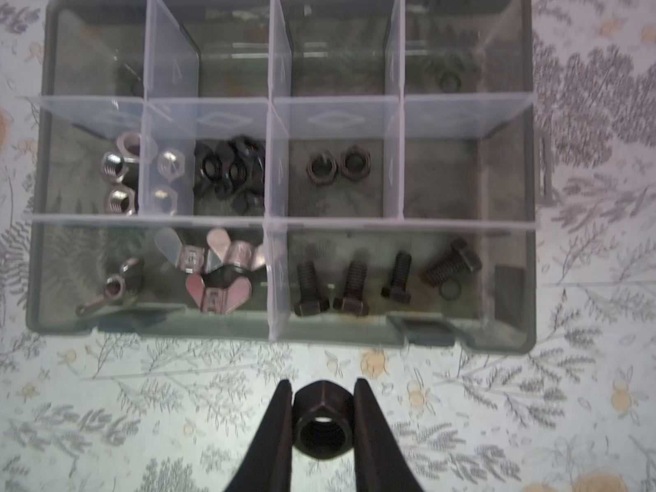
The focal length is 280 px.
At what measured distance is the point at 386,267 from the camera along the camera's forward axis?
20.3 centimetres

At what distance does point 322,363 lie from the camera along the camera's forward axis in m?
0.206

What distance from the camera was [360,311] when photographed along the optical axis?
18.0cm

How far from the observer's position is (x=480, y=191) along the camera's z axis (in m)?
0.201

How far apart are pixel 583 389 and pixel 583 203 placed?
4.81 inches

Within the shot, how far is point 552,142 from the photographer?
0.202 metres

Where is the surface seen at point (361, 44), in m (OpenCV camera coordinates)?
(0.025, -0.139, 0.202)

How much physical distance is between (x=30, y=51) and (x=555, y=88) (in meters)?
0.418

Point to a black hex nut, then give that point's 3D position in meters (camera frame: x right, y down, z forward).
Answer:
(321, 402), at (-0.002, 0.041, 0.079)

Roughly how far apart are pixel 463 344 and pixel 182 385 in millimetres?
200

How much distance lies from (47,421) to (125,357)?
7.8 centimetres

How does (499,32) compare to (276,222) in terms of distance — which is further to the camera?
(499,32)

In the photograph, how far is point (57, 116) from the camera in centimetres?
17.4

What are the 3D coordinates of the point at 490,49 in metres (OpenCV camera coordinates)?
(0.115, -0.131, 0.195)

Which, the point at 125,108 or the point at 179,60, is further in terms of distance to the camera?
the point at 179,60

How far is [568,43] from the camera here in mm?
204

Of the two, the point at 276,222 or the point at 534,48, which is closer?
the point at 276,222

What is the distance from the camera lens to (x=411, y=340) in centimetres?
16.1
